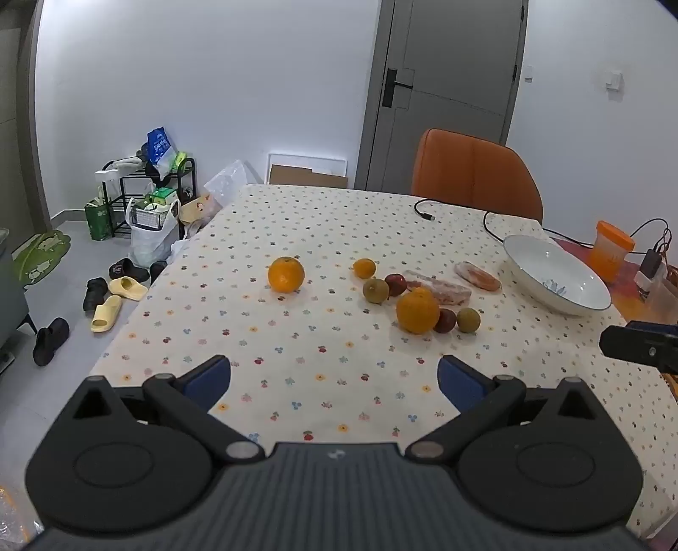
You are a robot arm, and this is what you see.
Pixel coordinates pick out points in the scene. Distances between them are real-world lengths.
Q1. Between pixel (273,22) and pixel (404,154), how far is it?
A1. Looks like 1100 mm.

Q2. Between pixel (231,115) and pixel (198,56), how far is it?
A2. Looks like 446 mm.

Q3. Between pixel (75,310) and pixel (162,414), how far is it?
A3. Looks like 1743 mm.

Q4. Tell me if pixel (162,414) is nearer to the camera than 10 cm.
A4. yes

